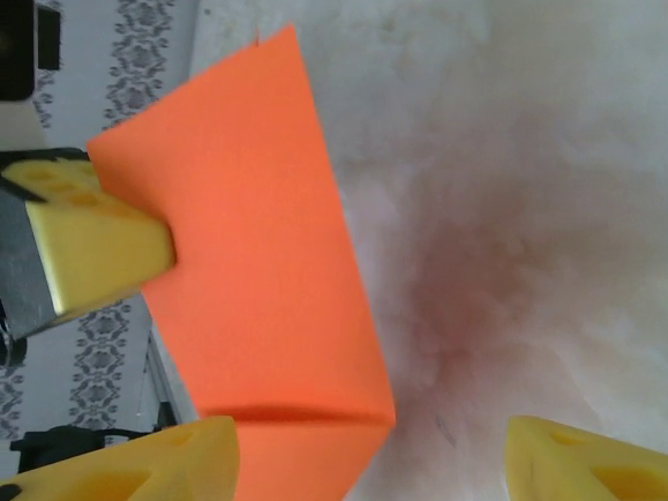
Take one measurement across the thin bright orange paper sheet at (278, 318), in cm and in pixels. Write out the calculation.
Actual size ≈ 12.2 cm
Edges: (188, 83), (345, 492)
Size in the image = √((345 - 188)² + (492 - 83)²) = 438 px
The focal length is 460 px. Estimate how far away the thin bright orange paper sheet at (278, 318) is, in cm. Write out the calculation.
Depth = focal length × actual size / size in the image = 460 × 12.2 / 438 = 12.8 cm
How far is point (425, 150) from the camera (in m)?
0.19
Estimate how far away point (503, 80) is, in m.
0.16
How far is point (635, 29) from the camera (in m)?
0.12
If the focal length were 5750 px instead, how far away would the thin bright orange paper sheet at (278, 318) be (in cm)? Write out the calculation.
Depth = focal length × actual size / size in the image = 5750 × 12.2 / 438 = 160.2 cm
